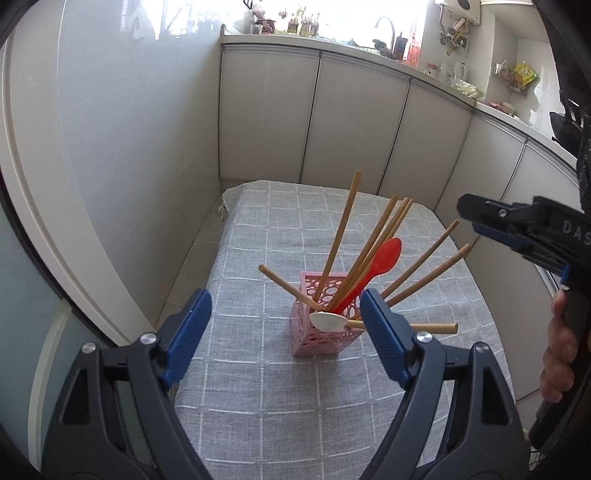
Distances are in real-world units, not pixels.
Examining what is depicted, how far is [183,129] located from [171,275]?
0.438 m

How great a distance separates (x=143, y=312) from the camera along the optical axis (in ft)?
1.530

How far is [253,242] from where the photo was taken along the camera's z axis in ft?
1.345

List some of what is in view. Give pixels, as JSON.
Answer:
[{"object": "blown-out window", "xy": [332, 18]}]

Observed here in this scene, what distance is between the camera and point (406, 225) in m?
0.517

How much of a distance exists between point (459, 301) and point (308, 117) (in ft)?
2.651

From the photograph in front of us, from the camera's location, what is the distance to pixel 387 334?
7.7cm

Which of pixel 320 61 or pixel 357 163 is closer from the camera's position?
pixel 320 61

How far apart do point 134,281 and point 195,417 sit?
0.364m

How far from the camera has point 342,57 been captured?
2.106ft

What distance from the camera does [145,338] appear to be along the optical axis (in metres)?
0.066

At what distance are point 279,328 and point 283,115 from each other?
801 mm

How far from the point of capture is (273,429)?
184 millimetres

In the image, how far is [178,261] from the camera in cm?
68.5

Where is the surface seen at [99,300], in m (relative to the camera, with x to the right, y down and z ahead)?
(-0.209, 0.074, 0.182)

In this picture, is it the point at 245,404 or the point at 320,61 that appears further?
the point at 320,61

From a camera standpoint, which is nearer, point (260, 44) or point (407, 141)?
point (260, 44)

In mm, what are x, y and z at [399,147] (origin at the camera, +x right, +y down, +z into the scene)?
(502, -386, 861)
